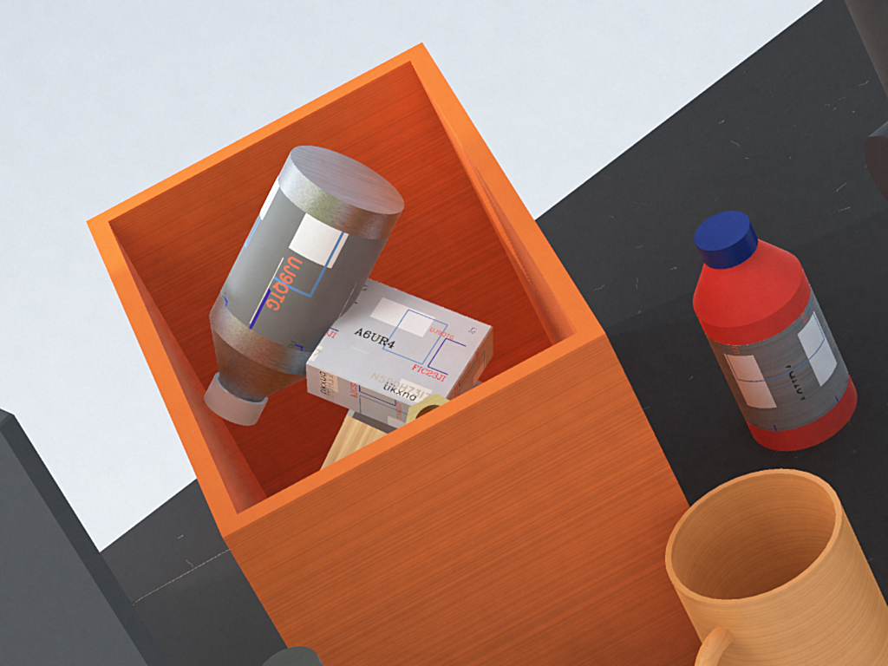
**Question:** depth from camera for the bottle at (296,276)
**Answer:** 1.90 m

**Question:** What's the distance from my viewpoint to point (862,278)?
**Answer:** 2.08 m

**Question:** Please determine how far apart the box at (397,355) and the bottle at (296,276) are.
**Answer:** 0.06 m

**Question:** Between point (439,158) and point (862,278), how far is it?
**Answer:** 0.24 m

**Question:** What's the depth of the box at (397,355) in this frame?
**Answer:** 1.90 m

**Question:** Can you see whether point (365,29) or point (577,383) is farther from the camera?
**Answer:** Point (365,29)

**Question:** Depth comparison between point (164,167) and point (613,627): which is farther?
**Answer:** Point (164,167)

**Question:** Tell me which of point (439,158) and point (161,42) is more distant from the lens.
**Answer:** Point (161,42)

